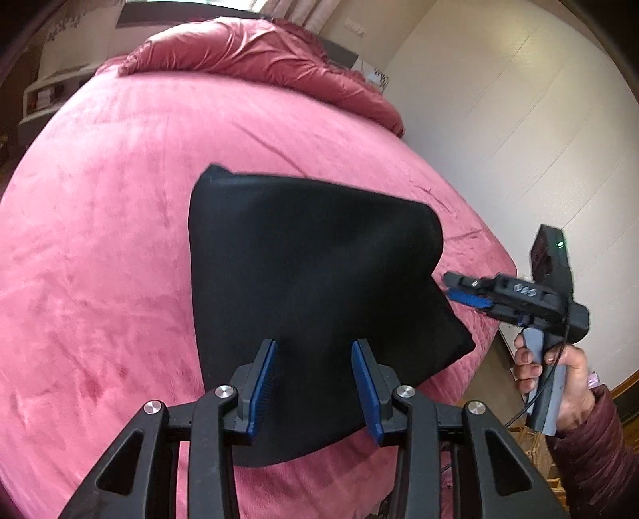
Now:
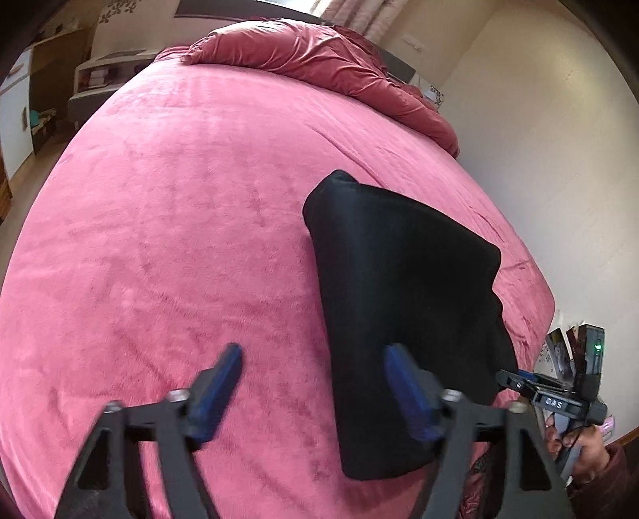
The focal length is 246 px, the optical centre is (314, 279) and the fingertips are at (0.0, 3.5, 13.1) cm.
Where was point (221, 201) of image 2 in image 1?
[132, 209]
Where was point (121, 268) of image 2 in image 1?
[52, 283]
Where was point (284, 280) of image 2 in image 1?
[182, 274]
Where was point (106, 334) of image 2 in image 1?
[44, 341]
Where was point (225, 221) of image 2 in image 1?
[134, 227]
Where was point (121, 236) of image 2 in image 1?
[51, 254]
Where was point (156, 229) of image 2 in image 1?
[77, 243]
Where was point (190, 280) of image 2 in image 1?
[103, 285]
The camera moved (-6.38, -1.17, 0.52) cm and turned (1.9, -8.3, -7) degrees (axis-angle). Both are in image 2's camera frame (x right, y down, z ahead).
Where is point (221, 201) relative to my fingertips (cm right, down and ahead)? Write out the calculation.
Same point in image 1: (132, 209)
Lens distortion: too large to triangulate
Depth ≈ 23.4 cm
Right of the camera ≈ -9.6 cm
Down from the camera ≈ -8.0 cm
Offset = (right, down, depth) - fingertips = (-9.6, -8.0, 23.4) - (0.0, 3.5, 13.1) = (-9.6, -11.5, 10.3) cm
If I closed now, would that point be between the fingertips? no
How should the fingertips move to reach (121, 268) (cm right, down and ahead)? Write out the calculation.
Same point in image 1: (52, 283)
Lens distortion: too large to triangulate
Depth ≈ 15.6 cm
Right of the camera ≈ -15.9 cm
Down from the camera ≈ -0.8 cm
Offset = (right, down, depth) - fingertips = (-15.9, -0.8, 15.6) - (0.0, 3.5, 13.1) = (-15.9, -4.3, 2.5) cm
If I closed now, would that point be between the fingertips? no
